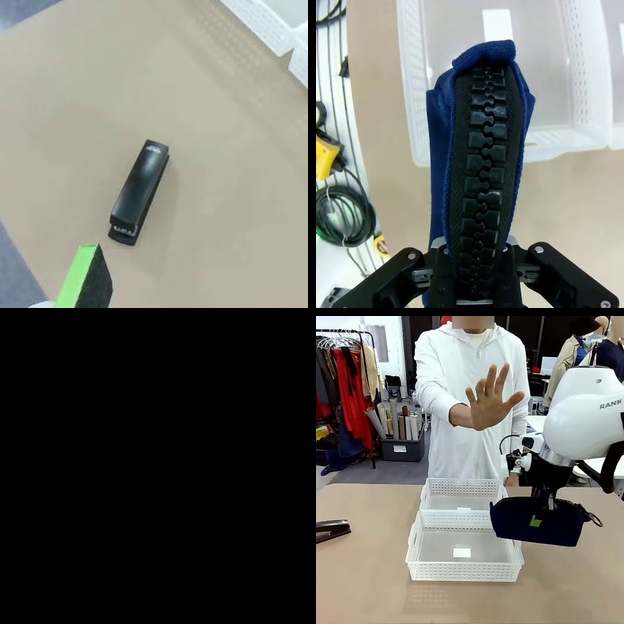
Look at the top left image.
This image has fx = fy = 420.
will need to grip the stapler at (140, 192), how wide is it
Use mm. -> 36 millimetres
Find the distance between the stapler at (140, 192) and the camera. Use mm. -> 444 millimetres
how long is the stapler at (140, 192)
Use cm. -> 12.2 centimetres
